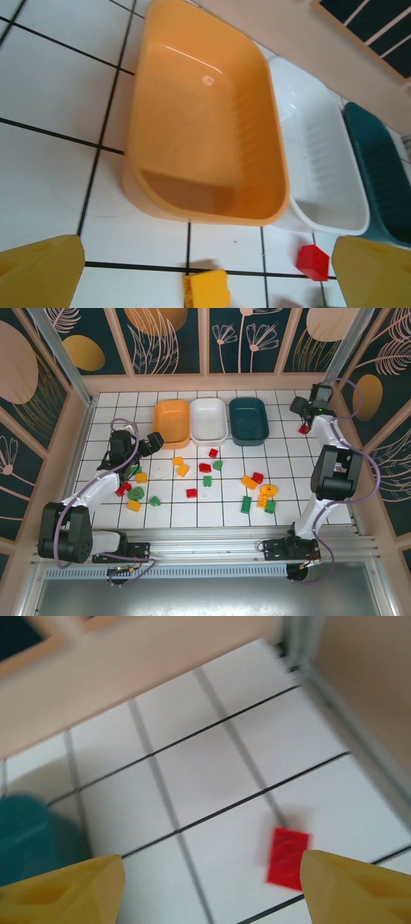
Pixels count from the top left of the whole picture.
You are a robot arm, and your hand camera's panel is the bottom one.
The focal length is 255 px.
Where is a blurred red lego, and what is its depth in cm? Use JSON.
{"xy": [287, 855], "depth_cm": 21.8}
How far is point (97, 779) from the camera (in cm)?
30.8
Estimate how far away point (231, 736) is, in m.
0.294
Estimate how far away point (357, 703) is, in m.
0.284
